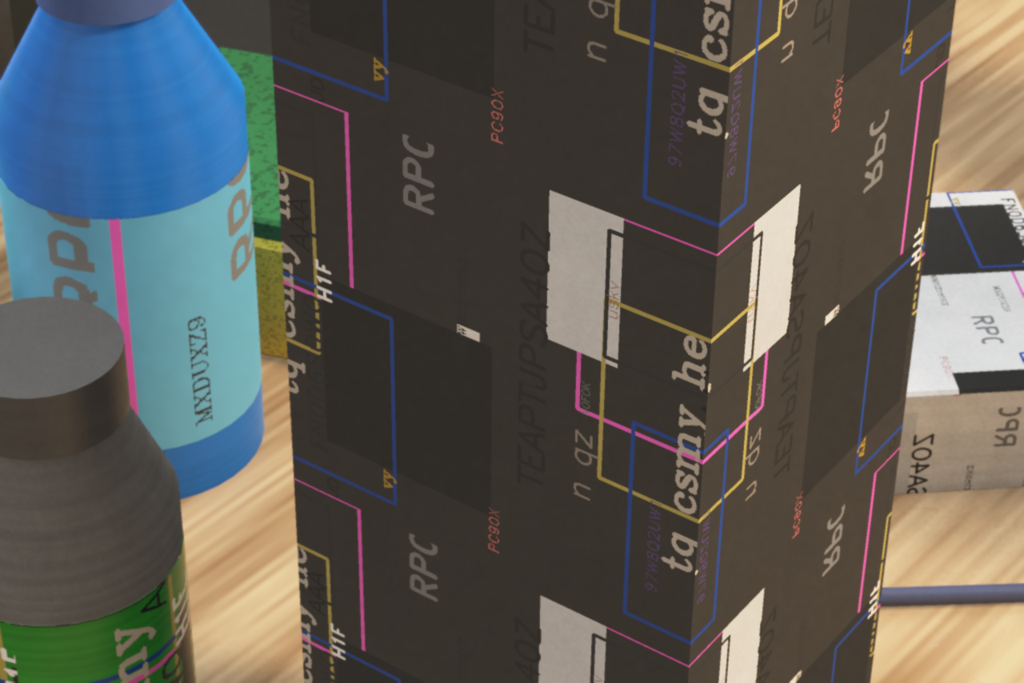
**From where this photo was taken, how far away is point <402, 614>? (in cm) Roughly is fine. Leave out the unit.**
42

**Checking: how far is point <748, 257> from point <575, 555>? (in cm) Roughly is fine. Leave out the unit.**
6

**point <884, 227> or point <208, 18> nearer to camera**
point <884, 227>

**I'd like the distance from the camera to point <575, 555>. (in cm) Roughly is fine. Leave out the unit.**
38

